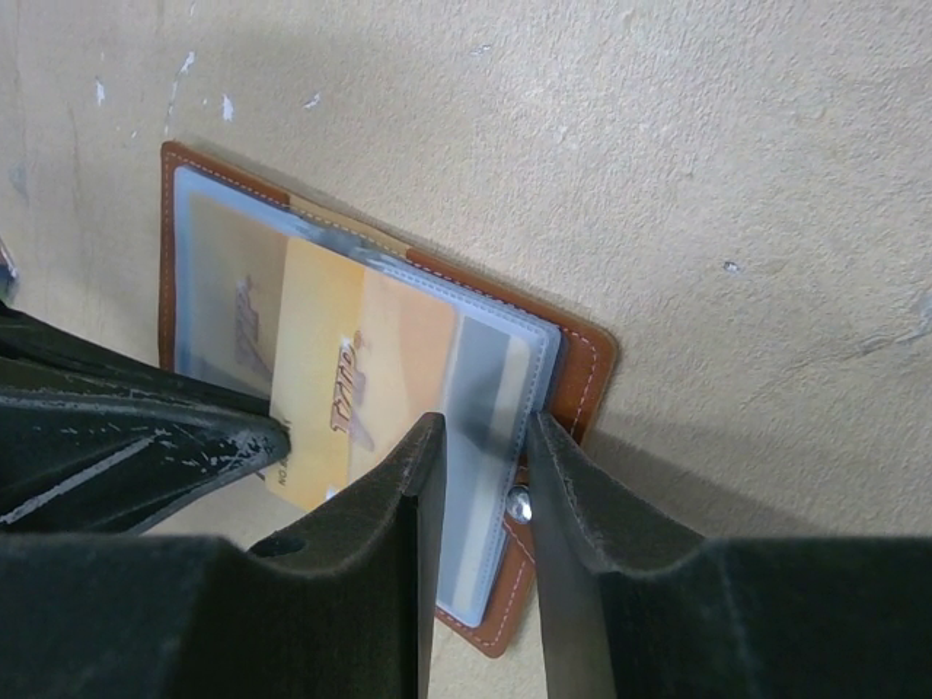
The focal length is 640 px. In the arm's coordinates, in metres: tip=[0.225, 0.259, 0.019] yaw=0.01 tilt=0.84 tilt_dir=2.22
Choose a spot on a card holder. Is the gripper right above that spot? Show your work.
Card holder: pixel (590, 350)
Going straight down, the gripper lands at: (498, 418)
Offset right in the picture ≈ 0.022 m
Offset up in the picture ≈ 0.019 m
Picture right, in the arm's axes = (cos(yaw), sin(yaw)) = (cos(0.01), sin(0.01)) = (1.000, 0.010)
Picture up, in the arm's axes = (-sin(yaw), cos(yaw)) = (-0.010, 1.000)
Move = offset right · picture right + offset up · picture up = 0.022 · (1.000, 0.010) + 0.019 · (-0.010, 1.000) = (0.022, 0.019) m
Target = tip + move = (0.225, 0.259) + (0.022, 0.019) = (0.247, 0.278) m
Distance to move = √(0.022² + 0.019²) = 0.029 m
Lined up (within 0.02 m)? 0.029 ≥ 0.02, so no
